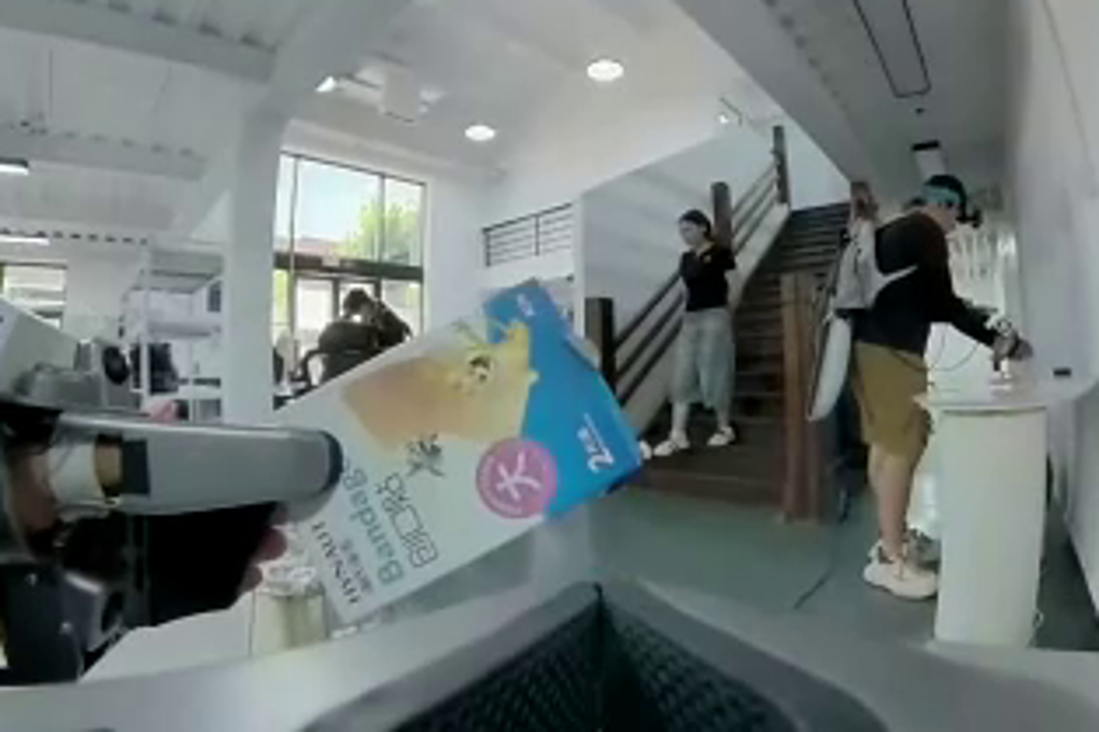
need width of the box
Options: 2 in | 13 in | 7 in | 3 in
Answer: 3 in
